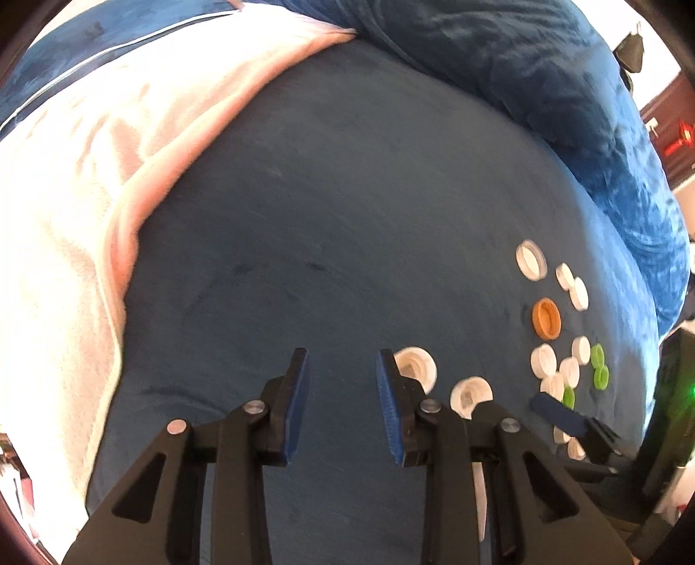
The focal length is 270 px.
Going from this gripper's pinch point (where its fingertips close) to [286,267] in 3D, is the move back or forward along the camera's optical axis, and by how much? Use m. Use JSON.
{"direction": "forward", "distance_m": 0.034}

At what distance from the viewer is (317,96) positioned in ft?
0.797

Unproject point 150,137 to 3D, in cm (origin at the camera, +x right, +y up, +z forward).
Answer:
(-17.2, 13.3, 15.8)

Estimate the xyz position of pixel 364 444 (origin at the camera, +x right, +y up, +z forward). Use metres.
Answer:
(0.010, -0.091, 0.138)

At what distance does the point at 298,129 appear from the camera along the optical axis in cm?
21.4

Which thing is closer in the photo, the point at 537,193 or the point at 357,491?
the point at 357,491

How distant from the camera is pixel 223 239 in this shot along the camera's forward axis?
0.159 meters

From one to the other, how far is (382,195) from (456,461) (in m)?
0.195

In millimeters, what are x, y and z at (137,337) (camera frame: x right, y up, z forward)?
(-126, -28, 123)

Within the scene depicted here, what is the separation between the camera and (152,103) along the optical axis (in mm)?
174

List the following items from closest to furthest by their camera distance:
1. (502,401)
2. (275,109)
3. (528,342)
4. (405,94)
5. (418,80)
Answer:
(502,401)
(528,342)
(275,109)
(405,94)
(418,80)

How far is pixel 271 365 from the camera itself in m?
0.142

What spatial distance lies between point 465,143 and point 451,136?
0.069 feet

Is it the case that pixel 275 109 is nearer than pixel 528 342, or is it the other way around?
pixel 528 342

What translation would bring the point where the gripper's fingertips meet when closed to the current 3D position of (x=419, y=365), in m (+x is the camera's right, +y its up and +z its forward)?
(0.045, -0.011, 0.024)

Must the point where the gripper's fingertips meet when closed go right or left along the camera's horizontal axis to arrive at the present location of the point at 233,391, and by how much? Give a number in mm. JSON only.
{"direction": "left", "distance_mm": 62}

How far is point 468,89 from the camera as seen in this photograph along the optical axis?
13.51 inches

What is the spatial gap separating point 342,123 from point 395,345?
21.6 cm

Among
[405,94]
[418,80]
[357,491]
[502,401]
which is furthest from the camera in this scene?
[418,80]

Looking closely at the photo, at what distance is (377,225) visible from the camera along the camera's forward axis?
0.638ft

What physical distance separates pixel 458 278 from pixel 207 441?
194 millimetres

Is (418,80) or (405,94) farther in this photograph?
(418,80)

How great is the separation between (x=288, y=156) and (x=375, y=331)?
154 millimetres

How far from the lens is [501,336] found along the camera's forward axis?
0.189 m

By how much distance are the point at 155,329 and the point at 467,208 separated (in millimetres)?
272

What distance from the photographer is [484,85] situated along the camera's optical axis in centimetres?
31.6

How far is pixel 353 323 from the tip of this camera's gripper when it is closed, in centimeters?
3.6
